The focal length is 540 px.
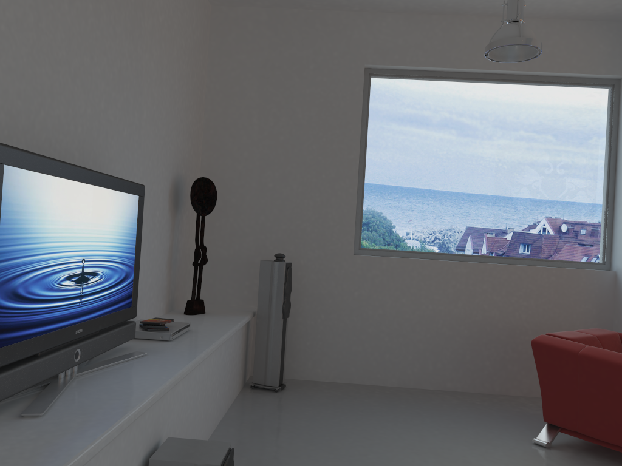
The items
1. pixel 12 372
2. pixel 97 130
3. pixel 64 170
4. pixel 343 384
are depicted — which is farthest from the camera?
pixel 343 384

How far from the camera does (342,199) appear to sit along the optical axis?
506cm

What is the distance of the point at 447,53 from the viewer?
5036 mm

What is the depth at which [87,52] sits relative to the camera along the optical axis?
2790mm

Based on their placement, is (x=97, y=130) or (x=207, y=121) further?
(x=207, y=121)

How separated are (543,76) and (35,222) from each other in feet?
15.4

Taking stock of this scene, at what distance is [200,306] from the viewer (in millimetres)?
4438

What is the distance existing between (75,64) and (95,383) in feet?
5.06

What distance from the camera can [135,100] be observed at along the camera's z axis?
3.45 m

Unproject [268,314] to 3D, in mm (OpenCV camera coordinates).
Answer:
(-369, 699, 4644)

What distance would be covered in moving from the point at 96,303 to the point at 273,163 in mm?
2843

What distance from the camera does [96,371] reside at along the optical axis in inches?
97.3

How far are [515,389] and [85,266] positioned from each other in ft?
13.3

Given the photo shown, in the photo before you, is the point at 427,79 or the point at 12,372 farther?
the point at 427,79

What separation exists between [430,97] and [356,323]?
2260 mm

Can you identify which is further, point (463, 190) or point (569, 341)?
point (463, 190)

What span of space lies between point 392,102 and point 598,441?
3.29 metres

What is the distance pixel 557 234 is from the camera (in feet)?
16.7

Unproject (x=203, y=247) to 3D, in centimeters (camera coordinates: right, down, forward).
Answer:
(-88, 12, 443)

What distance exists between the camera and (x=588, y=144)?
16.7ft

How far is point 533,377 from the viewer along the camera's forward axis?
16.2 ft

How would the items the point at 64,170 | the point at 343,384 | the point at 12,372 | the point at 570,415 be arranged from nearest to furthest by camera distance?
the point at 12,372
the point at 64,170
the point at 570,415
the point at 343,384

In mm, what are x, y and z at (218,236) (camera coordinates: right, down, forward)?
(-874, 38, 5117)
